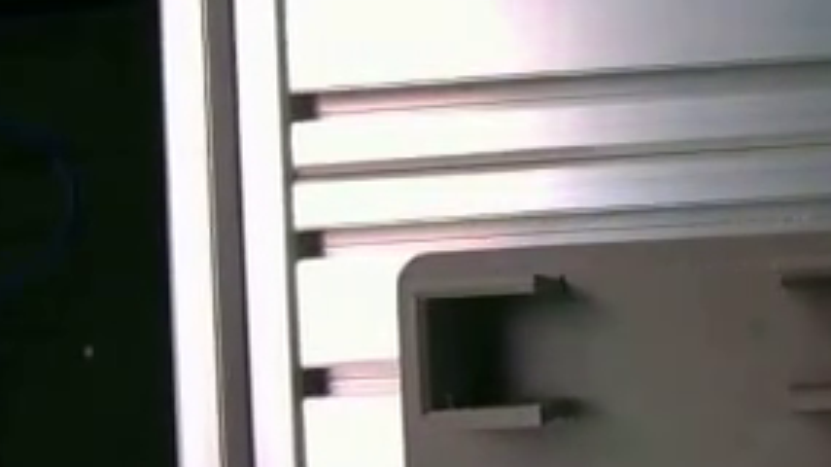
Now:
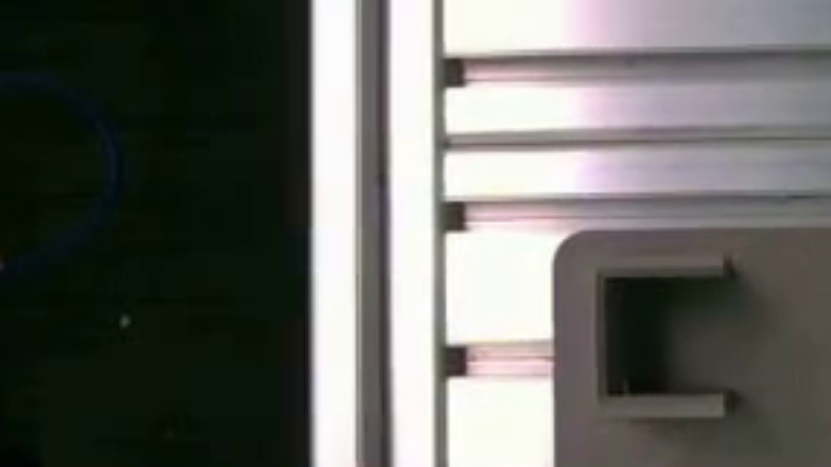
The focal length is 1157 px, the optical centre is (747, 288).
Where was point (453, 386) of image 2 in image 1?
[309, 406]
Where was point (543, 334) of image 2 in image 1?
[393, 353]
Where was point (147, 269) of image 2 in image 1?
[108, 299]
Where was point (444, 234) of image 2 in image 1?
[296, 263]
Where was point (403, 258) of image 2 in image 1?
[258, 286]
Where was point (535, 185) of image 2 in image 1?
[385, 211]
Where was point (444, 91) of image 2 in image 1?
[291, 126]
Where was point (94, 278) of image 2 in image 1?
[57, 310]
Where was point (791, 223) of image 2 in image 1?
[625, 237]
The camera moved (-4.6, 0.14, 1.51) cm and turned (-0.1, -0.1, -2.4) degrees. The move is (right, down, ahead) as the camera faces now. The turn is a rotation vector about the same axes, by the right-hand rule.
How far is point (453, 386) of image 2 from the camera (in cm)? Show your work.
Match in image 1: (309, 406)
Lens distortion: small
Corrected for the turn = (309, 406) rotated by (0.1, 0.1, 2.4) degrees = (307, 385)
Shift in x = 307 − 453 = -146 px
Pixels from centre = 307 − 747 = -440 px
Depth = (focal length × move right − pixels from centre × move ahead) ÷ shift = (1157 × (-4.6) − (-440) × 1.51) ÷ (-146) = (-5322.2 − (-664.4)) ÷ (-146) = -4657.8 ÷ (-146) = 31.9 cm
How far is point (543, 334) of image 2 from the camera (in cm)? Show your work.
Match in image 1: (393, 353)
Lens distortion: small
Corrected for the turn = (393, 353) rotated by (0.1, 0.1, 2.4) degrees = (393, 336)
Shift in x = 393 − 543 = -150 px
Pixels from centre = 393 − 747 = -354 px
Depth = (focal length × move right − pixels from centre × move ahead) ÷ shift = (1157 × (-4.6) − (-354) × 1.51) ÷ (-150) = (-5322.2 − (-534.54)) ÷ (-150) = -4787.66 ÷ (-150) = 31.9 cm
